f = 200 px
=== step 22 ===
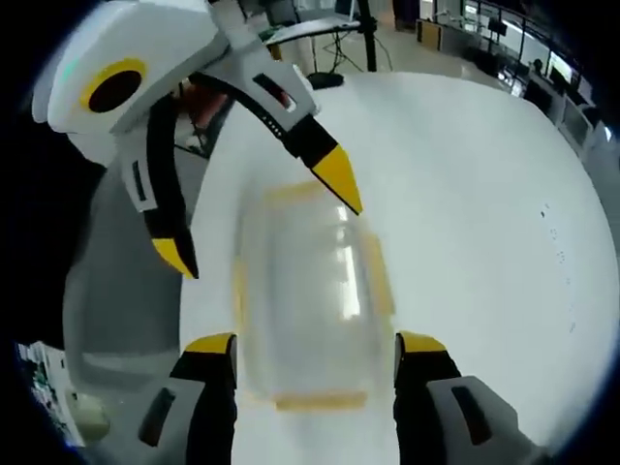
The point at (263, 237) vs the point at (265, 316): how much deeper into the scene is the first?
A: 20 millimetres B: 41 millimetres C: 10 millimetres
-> B
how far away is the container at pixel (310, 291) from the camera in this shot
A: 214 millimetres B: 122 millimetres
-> A
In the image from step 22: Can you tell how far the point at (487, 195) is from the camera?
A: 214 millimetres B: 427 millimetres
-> A
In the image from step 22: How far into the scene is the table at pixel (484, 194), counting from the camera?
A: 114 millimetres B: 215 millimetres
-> B
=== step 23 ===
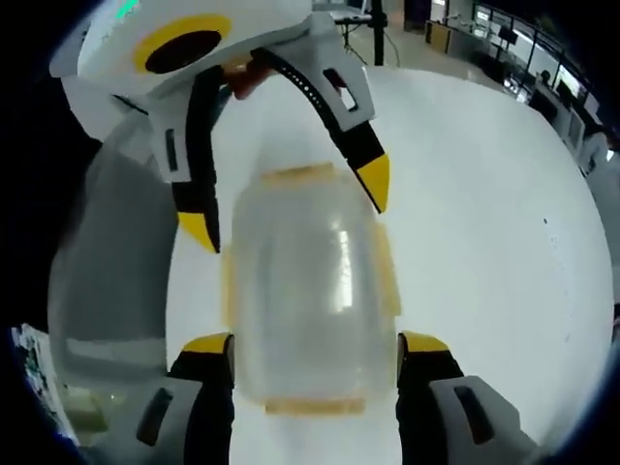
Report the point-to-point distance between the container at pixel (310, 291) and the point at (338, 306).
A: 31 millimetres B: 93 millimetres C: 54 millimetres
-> A
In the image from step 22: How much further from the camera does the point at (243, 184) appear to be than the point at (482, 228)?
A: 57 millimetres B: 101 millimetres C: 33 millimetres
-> B
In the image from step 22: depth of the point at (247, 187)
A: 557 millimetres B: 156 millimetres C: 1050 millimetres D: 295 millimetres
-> D
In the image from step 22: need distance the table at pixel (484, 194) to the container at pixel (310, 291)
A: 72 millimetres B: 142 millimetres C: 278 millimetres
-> C
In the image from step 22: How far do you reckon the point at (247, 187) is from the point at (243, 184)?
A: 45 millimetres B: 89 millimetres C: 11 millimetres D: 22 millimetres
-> C
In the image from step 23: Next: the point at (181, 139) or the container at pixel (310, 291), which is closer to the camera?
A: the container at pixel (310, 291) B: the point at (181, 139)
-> B
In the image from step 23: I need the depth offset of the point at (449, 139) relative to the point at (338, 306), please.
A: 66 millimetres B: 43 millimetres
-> A
